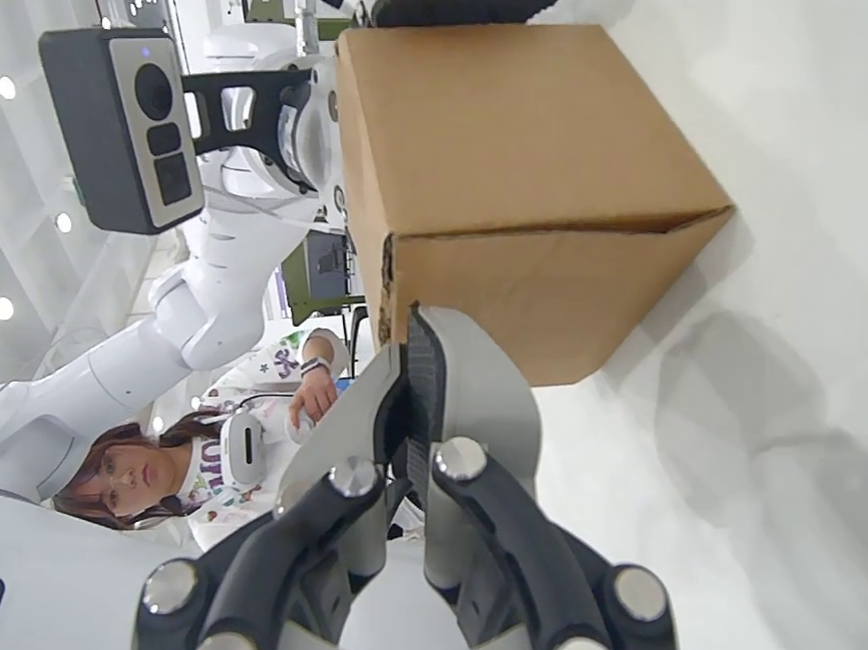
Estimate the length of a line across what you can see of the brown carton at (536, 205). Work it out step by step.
Real size ≈ 11.1 cm
Edge pixels: (532, 26), (540, 384)
Size in the image = √((540 − 532)² + (384 − 26)²) = 358 px
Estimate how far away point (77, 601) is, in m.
0.379
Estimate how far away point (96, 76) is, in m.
0.145
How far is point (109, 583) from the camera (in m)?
0.405
